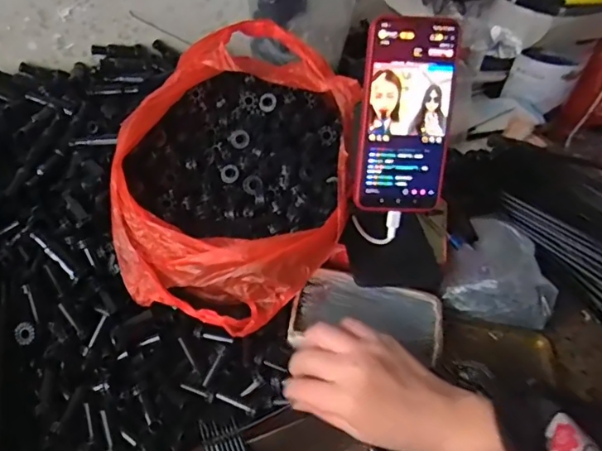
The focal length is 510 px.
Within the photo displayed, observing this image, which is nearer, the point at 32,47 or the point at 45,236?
the point at 45,236

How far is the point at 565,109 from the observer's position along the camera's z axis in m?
0.838

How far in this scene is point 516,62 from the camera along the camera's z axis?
31.31 inches

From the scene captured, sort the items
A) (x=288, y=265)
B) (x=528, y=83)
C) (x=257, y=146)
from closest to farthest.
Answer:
(x=288, y=265)
(x=257, y=146)
(x=528, y=83)

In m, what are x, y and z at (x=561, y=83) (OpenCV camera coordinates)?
(0.363, -0.203, 0.801)

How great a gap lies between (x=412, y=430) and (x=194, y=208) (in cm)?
26.0

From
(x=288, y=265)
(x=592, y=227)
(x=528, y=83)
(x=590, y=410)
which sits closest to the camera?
(x=590, y=410)

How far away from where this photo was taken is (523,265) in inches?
20.91

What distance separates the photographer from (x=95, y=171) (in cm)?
51.1

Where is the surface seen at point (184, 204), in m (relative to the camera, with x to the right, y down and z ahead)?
(-0.112, -0.020, 0.473)

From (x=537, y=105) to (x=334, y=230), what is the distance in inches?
20.03

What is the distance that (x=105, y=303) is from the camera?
1.433ft

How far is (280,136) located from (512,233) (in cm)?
25.4

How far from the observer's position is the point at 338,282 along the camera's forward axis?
19.34 inches

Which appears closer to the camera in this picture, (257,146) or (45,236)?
(45,236)

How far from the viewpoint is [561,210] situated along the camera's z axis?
57.3 centimetres

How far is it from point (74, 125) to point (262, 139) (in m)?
0.235

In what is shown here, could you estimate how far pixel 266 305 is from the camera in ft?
1.460

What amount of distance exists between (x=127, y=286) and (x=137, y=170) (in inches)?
4.32

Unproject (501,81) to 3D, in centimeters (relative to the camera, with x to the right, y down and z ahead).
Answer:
(29.0, -21.4, 81.6)

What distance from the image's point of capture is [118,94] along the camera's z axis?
63.2 cm

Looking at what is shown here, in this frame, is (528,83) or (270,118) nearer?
(270,118)

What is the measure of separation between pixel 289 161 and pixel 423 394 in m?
0.242
